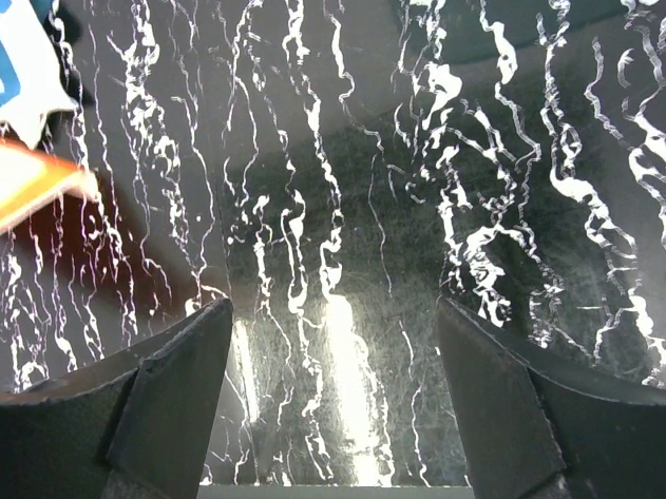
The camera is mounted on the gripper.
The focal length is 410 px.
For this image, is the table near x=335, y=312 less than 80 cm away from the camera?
Yes.

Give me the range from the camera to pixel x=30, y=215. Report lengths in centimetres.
56.4

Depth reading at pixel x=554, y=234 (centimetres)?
32.7

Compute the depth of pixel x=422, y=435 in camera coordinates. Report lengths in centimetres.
36.2

